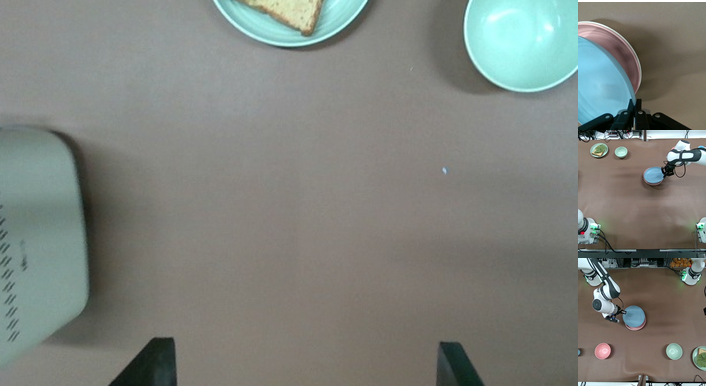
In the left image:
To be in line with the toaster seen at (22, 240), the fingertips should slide 31.0 cm left.
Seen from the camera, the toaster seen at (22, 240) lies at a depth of 45.1 cm.
